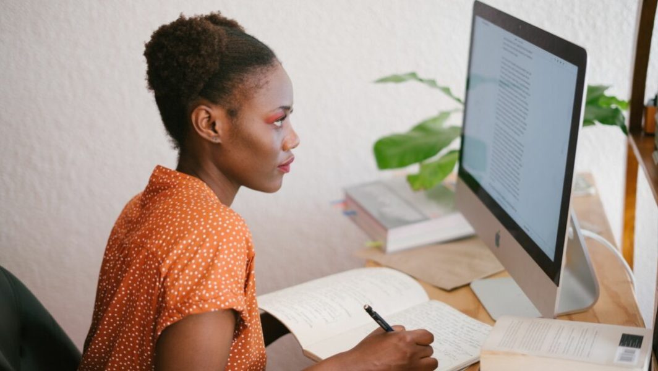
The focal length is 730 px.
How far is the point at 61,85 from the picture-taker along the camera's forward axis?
1746 mm

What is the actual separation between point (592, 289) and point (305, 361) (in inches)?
40.0

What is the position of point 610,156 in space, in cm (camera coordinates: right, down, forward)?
(69, -7, 179)

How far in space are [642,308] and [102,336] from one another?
1.44 m

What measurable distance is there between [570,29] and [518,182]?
76 cm

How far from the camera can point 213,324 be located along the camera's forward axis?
86cm

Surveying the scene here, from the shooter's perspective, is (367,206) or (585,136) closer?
(367,206)

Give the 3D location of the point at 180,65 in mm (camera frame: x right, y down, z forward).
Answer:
(-198, -159, 976)

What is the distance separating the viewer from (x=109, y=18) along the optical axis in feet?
5.59

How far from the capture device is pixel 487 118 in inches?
48.4

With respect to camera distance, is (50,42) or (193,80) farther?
(50,42)

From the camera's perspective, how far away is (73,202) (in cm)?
185

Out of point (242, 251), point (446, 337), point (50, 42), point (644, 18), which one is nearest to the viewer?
point (242, 251)

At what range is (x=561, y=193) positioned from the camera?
964 millimetres

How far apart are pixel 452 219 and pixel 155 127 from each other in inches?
31.0

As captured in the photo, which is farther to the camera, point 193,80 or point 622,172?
point 622,172

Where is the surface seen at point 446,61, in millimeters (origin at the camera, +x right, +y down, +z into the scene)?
(288, -304, 1800)

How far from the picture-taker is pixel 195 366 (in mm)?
846

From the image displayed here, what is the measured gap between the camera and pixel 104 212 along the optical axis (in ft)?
6.13

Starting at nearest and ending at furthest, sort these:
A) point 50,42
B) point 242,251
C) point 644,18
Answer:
point 242,251
point 644,18
point 50,42

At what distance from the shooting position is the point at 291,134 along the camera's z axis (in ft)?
3.45

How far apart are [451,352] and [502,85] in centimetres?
42

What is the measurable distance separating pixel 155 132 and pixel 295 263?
51 centimetres
